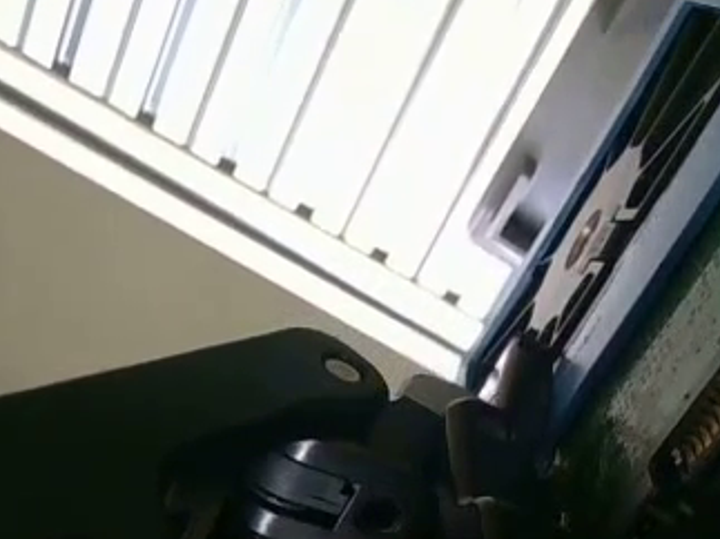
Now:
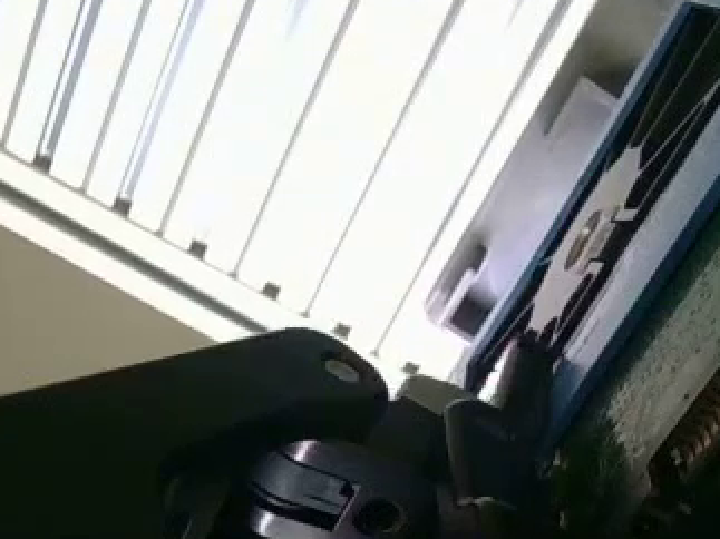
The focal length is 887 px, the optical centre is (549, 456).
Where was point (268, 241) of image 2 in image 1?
[301, 160]
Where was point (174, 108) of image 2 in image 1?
[203, 9]
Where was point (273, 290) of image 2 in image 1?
[306, 211]
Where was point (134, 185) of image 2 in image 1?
[159, 96]
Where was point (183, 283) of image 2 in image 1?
[211, 204]
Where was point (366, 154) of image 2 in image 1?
[408, 60]
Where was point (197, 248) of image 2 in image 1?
[226, 165]
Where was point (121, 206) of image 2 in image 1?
[145, 117]
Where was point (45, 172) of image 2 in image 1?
[64, 79]
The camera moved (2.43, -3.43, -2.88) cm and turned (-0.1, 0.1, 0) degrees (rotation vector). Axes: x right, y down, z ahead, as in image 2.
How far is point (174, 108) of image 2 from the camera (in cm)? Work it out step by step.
Same point in image 1: (203, 9)
Lens distortion: small
Corrected for the turn = (203, 9) rotated by (0.1, -0.1, 0) degrees = (201, 7)
Disparity in y = 7 - 108 = -101 px
Pixels from centre = 7 - 456 = -449 px
Depth = (focal length × move down - pixels from centre × move ahead) / disparity = (887 × (-3.43) - (-449) × (-2.88)) / (-101) = (-3042.41 - 1293.12) / (-101) = -4335.53 / (-101) = 42.9 cm
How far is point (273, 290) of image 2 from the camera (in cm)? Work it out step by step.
Same point in image 1: (306, 211)
Lens distortion: small
Corrected for the turn = (306, 211) rotated by (0.1, -0.1, 0) degrees = (304, 209)
Disparity in y = 209 - 290 = -81 px
Pixels from centre = 209 - 456 = -247 px
Depth = (focal length × move down - pixels from centre × move ahead) / disparity = (887 × (-3.43) - (-247) × (-2.88)) / (-81) = (-3042.41 - 711.36) / (-81) = -3753.77 / (-81) = 46.3 cm
